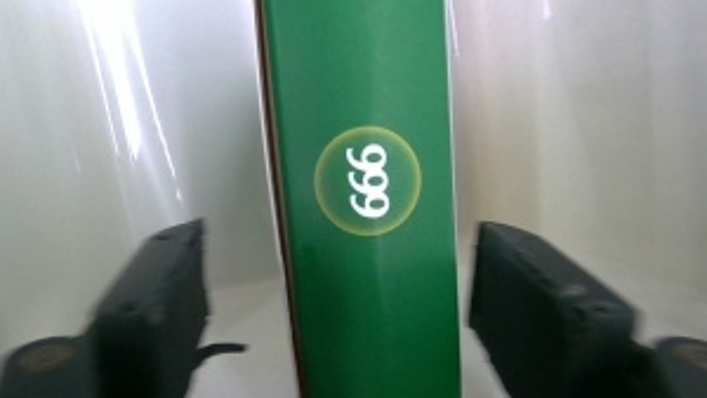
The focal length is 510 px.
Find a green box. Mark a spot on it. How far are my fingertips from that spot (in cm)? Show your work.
Where the fingertips would meet: at (338, 262), depth ≈ 11.2 cm
Green box: at (349, 3), depth ≈ 7.2 cm
Forward = object depth - fingertip depth = 7.2 - 11.2 = -4.0 cm
Right of the fingertips ≈ -0.2 cm
Down from the fingertips ≈ -3.9 cm
Straight-line distance = sqrt(forward^2 + right^2 + down^2) = sqrt((-4.0)^2 + (-0.2)^2 + (-3.9)^2) = 5.6 cm
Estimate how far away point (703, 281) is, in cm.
11.6
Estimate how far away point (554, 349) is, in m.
0.07
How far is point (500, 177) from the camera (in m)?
0.21
